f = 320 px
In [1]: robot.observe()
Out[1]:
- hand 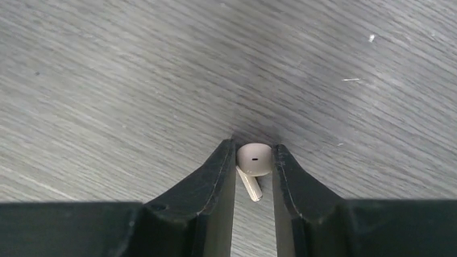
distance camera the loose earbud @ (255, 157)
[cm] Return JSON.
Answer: {"value_cm": 14.5}
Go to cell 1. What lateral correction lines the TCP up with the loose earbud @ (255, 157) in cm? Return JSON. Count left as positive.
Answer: {"left_cm": -0.1}
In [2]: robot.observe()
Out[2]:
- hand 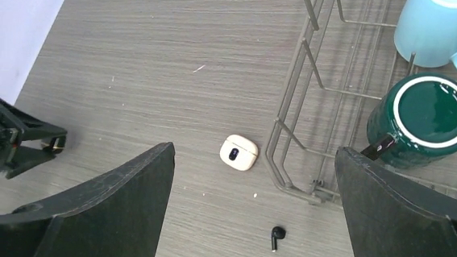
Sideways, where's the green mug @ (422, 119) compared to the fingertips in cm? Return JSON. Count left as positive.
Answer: {"left_cm": -15.3}
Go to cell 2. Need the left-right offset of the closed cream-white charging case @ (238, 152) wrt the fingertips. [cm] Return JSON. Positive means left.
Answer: {"left_cm": 2.7}
